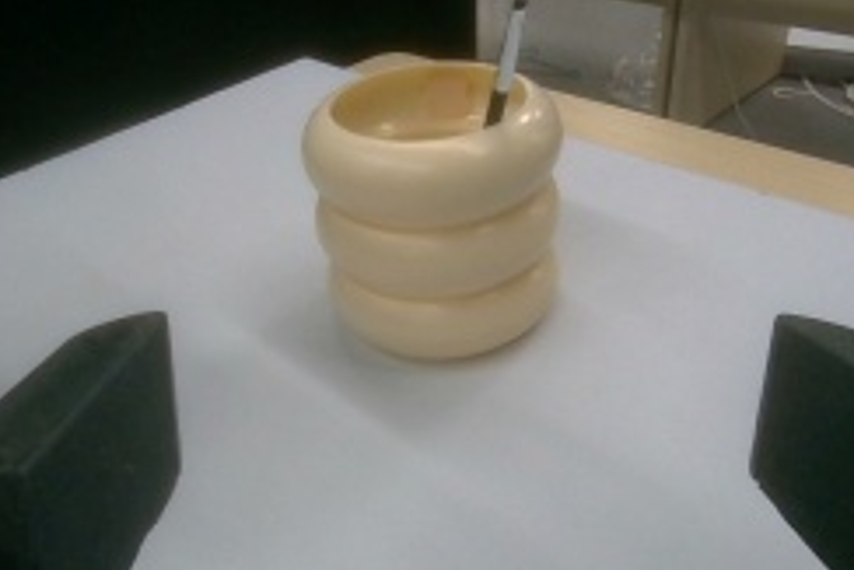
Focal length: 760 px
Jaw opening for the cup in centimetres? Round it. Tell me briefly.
roughly 10cm
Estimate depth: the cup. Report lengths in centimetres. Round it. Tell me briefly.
Close to 27cm.
